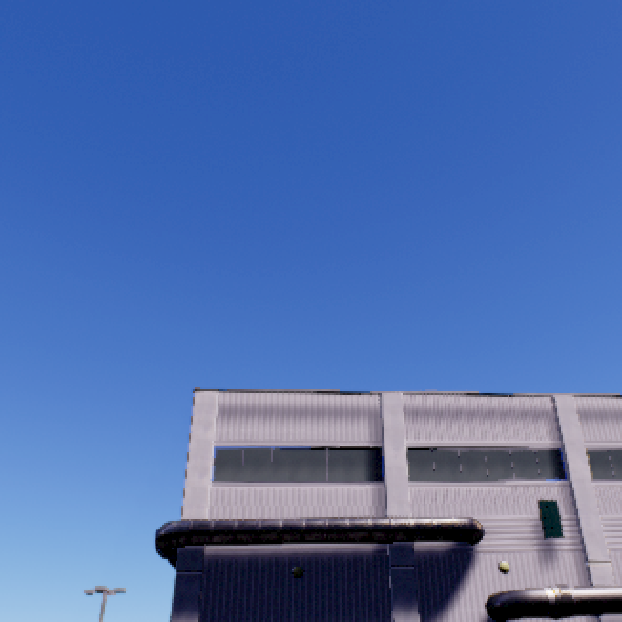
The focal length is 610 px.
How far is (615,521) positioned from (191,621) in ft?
56.8

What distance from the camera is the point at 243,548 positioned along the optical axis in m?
22.9

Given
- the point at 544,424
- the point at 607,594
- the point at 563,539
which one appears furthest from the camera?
the point at 544,424

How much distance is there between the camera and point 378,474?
2480 centimetres

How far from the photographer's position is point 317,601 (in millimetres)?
21821

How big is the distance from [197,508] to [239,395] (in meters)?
5.14

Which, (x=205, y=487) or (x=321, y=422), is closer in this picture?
(x=205, y=487)

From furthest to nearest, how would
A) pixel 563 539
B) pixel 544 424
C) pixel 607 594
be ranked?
pixel 544 424 → pixel 563 539 → pixel 607 594

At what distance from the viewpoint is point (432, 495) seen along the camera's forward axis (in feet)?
79.4

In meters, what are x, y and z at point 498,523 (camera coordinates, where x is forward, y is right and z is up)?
(23.56, 7.74, -9.00)

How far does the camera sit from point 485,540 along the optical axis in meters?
23.2

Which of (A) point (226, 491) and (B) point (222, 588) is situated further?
(A) point (226, 491)

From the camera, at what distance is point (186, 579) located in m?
22.1

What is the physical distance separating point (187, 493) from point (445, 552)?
10419 mm

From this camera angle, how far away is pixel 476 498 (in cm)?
2413

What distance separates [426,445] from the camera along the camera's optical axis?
25449 mm

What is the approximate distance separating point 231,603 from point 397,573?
627 centimetres

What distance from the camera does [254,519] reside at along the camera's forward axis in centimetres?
2256

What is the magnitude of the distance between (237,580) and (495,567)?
999 cm

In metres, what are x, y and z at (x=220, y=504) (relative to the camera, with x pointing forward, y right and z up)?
(23.85, -3.48, -7.97)

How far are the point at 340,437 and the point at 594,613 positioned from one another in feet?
38.8

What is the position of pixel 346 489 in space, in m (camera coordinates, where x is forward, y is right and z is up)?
(24.28, 1.52, -7.61)

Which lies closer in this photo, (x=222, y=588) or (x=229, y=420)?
(x=222, y=588)
